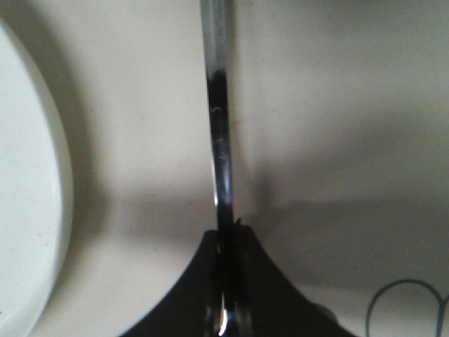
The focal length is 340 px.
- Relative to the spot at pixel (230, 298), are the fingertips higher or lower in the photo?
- Higher
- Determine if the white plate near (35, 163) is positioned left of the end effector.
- Yep
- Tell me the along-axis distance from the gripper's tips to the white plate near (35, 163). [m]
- 0.027 m
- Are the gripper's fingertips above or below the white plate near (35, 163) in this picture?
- Below
